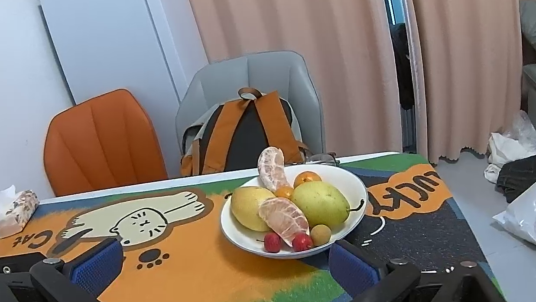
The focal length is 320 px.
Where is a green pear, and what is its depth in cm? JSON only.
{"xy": [320, 205], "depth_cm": 39.1}
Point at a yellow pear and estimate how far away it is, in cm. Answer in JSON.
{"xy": [248, 206], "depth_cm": 43.5}
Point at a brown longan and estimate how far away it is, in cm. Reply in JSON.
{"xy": [319, 231], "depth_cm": 38.4}
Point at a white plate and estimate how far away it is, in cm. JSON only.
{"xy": [355, 183], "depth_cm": 43.6}
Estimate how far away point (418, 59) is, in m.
1.359
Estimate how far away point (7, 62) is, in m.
1.006
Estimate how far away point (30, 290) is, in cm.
7.6
